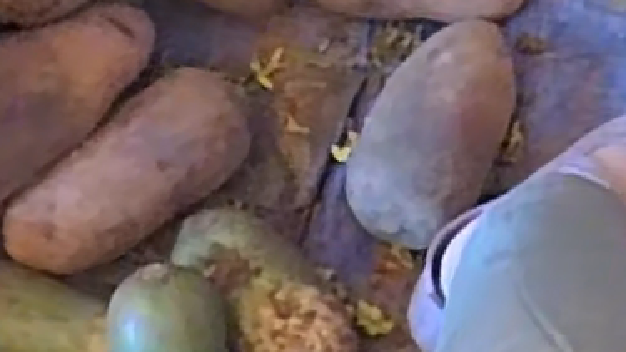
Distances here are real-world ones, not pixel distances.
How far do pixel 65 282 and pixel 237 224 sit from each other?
10.3cm

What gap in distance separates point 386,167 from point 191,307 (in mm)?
132

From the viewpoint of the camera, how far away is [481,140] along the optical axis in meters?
0.611

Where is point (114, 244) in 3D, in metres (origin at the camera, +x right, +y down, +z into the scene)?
(-0.109, 0.038, 0.628)

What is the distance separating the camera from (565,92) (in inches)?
26.37

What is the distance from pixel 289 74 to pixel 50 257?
7.19 inches

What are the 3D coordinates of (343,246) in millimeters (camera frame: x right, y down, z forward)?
(18, 42, 666)

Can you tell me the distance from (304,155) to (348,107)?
40mm

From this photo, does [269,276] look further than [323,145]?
No

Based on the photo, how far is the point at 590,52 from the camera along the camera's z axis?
2.199 ft

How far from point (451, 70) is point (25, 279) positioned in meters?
0.264

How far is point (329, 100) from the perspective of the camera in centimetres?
68.6

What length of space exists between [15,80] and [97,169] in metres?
0.064

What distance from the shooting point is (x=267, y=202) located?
67.1 centimetres

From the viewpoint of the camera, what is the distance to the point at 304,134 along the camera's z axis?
26.92 inches

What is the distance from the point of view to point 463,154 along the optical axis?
606 mm

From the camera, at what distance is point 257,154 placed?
0.683 meters

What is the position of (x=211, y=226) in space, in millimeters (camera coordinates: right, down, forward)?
(-56, 27, 619)

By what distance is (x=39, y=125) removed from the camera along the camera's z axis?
611mm

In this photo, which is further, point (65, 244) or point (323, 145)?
point (323, 145)
